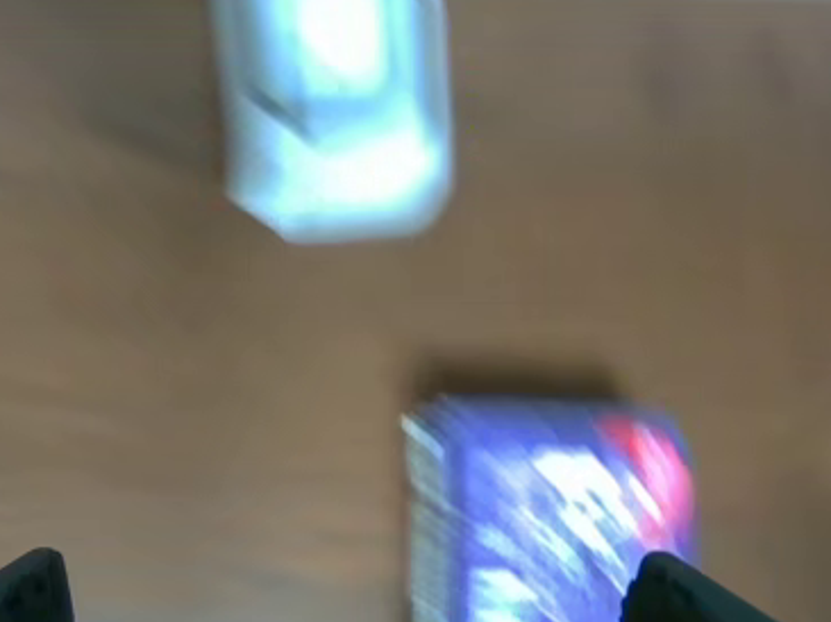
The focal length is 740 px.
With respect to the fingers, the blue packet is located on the right.
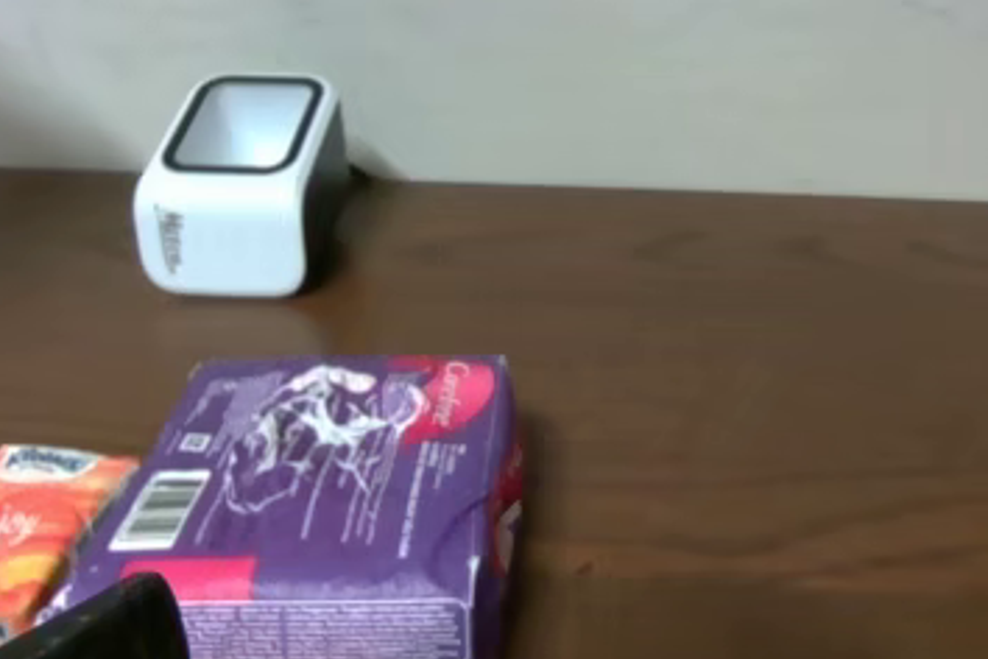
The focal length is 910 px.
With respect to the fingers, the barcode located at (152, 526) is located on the left.
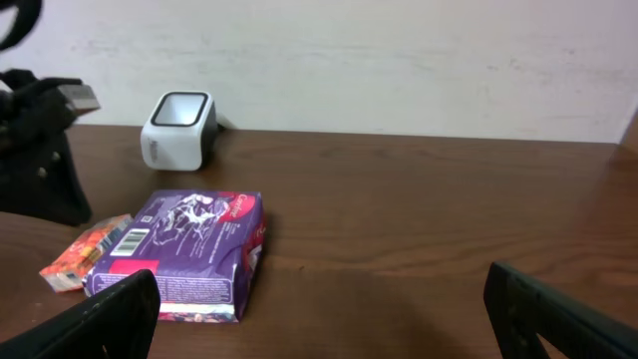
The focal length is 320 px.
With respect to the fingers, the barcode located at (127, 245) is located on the left.
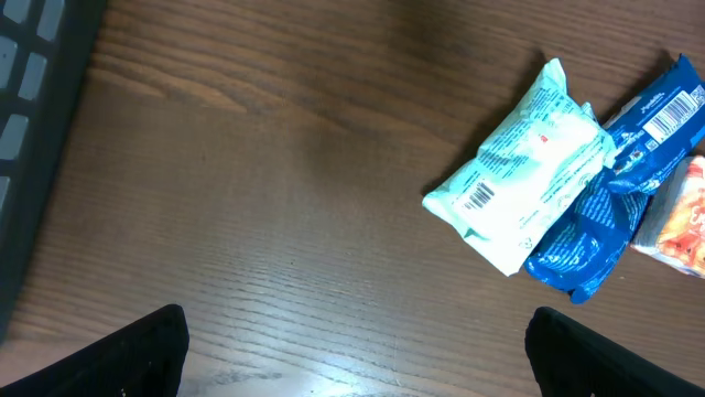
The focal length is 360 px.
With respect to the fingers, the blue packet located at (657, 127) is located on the right.
